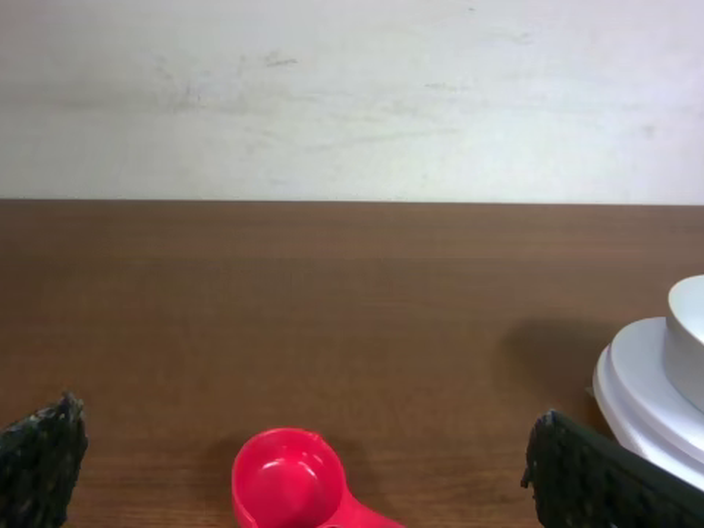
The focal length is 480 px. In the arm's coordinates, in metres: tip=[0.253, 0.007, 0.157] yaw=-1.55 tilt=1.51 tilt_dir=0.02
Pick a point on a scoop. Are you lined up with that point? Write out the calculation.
Scoop: pixel (289, 480)
Spot straight below the gripper: below the picture
Offset right in the picture ≈ -0.014 m
Offset up in the picture ≈ 0.103 m
Picture right, in the arm's axes = (cos(yaw), sin(yaw)) = (cos(-1.55), sin(-1.55)) = (0.021, -1.000)
Picture up, in the arm's axes = (-sin(yaw), cos(yaw)) = (1.000, 0.021)
Move = offset right * picture right + offset up * picture up = -0.014 * (0.021, -1.000) + 0.103 * (1.000, 0.021) = (0.103, 0.016) m
New position = tip + move = (0.253, 0.007) + (0.103, 0.016) = (0.356, 0.023) m
Length of the move = sqrt(0.103^2 + 0.016^2) = 0.104 m
Lined up (within 0.02 m)? 0.104 >= 0.02, so no
